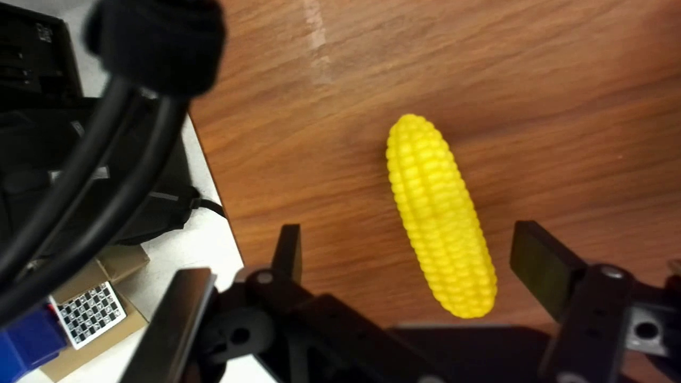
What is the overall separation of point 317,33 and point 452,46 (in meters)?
0.064

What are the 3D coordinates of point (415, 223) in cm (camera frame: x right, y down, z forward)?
(3.2, 1.4, 16.7)

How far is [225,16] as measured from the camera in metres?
0.198

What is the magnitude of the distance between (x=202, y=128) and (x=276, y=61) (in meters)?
0.055

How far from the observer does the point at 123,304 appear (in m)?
0.993

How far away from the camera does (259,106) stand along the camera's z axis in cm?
20.3

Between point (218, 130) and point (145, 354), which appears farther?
point (218, 130)

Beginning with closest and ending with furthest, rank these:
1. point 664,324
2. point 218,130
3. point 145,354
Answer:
point 145,354 → point 664,324 → point 218,130

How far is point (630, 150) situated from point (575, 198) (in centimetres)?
2.9

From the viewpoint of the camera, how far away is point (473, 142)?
182 millimetres

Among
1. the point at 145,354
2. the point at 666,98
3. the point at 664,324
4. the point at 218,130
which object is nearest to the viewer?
the point at 145,354

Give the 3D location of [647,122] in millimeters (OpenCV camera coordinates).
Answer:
(130, -29, 166)

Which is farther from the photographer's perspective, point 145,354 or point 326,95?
point 326,95

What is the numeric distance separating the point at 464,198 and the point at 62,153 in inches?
33.55

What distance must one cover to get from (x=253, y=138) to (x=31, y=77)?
3.416ft

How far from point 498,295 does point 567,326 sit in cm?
11.3

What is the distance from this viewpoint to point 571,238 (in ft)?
0.592

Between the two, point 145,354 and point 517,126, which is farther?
point 517,126

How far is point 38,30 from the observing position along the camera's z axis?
970 millimetres

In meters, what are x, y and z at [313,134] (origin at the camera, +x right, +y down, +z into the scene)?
(-0.014, -0.029, 0.199)

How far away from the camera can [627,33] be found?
0.530ft

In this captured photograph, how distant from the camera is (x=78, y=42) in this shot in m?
1.047

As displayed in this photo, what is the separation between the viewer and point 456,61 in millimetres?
178
